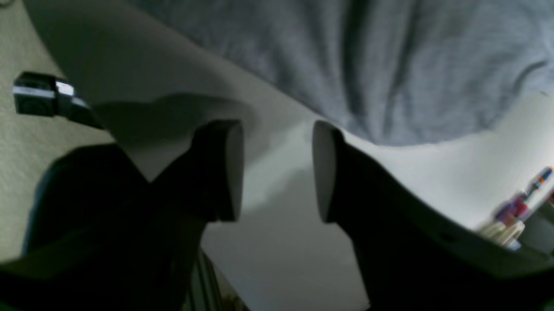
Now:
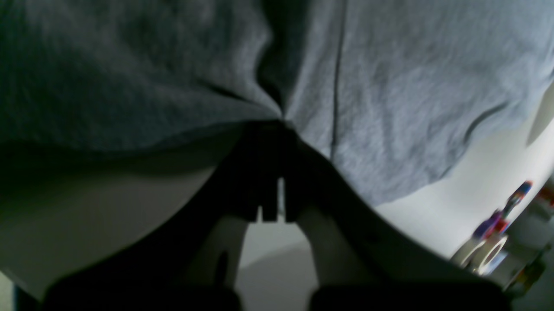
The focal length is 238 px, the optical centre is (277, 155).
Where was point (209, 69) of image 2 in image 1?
out of view
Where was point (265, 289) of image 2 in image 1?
[289, 212]
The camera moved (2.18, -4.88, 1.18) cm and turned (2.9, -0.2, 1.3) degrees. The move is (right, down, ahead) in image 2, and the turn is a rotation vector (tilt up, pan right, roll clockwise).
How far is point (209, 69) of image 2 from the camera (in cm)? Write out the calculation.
Same point in image 1: out of view, so can't triangulate
Depth by eye ≈ 8.0 cm
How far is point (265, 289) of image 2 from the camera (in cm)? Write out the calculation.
Same point in image 1: (289, 212)
Lens distortion: small
Without the rotation = (289, 212) rotated by (-2.9, 0.2, -1.3) degrees = (291, 225)
Parallax in y = 225 − 289 = -64 px
Pixels from centre = 225 − 155 = 70 px
Depth = (focal length × move down − pixels from centre × move ahead) / parallax = (238 × (-4.88) − 70 × 1.18) / (-64) = (-1161.44 − 82.6) / (-64) = -1244.04 / (-64) = 19.4 cm
